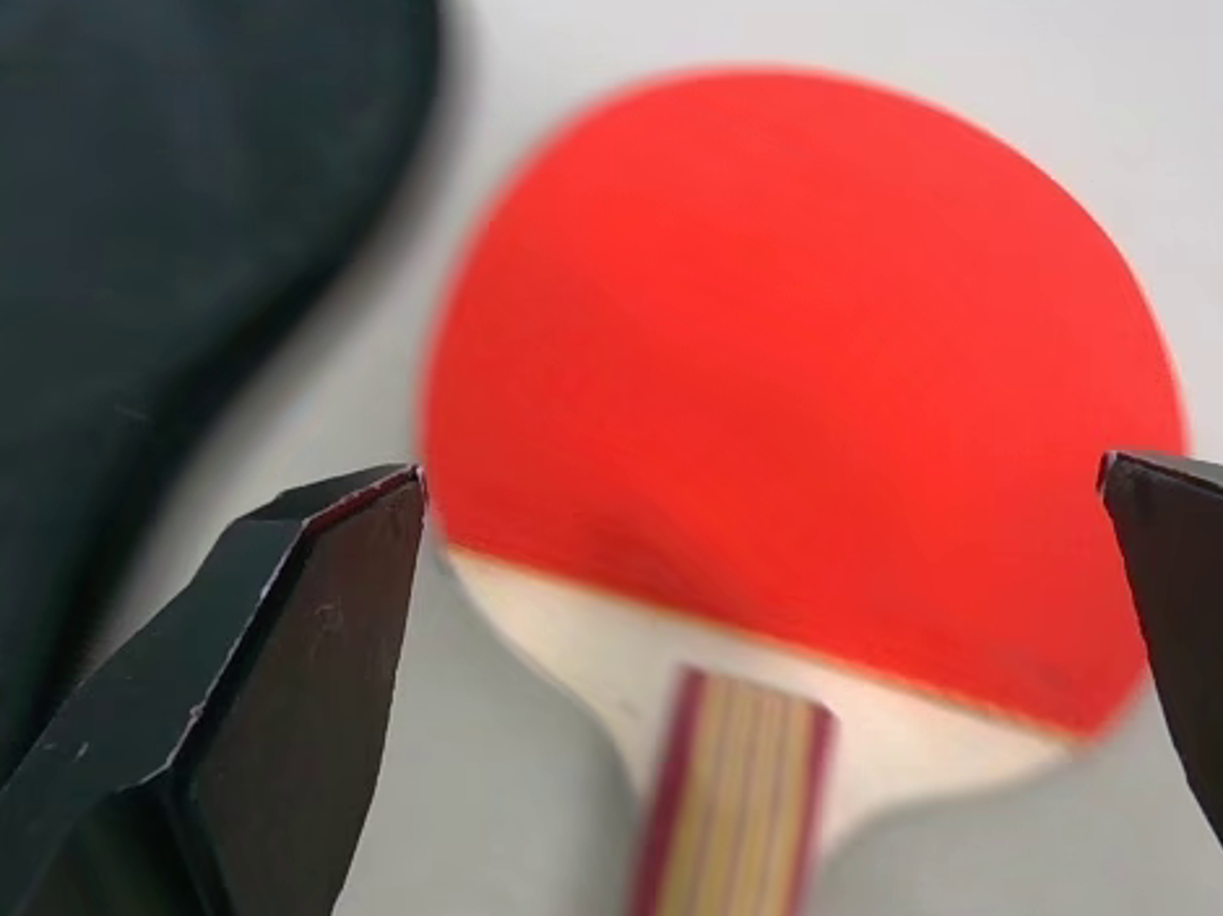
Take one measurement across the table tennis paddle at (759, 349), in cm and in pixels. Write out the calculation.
Actual span: about 15.1 cm
Endpoints: (633, 91), (975, 790)
Span in pixels = sqrt((975 - 633)^2 + (790 - 91)^2) = 778 px
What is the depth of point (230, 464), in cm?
17.5
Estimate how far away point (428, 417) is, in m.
0.18
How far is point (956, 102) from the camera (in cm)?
25.6
